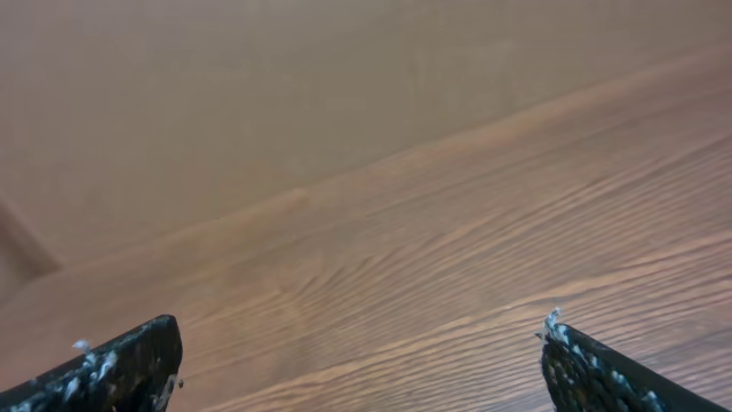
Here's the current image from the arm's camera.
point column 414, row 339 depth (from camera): 12 inches
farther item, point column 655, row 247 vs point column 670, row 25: Point column 670, row 25
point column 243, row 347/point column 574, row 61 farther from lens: Point column 574, row 61
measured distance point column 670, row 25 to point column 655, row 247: 20 inches
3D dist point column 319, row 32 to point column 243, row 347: 17 inches
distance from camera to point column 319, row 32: 21 inches
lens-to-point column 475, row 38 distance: 22 inches
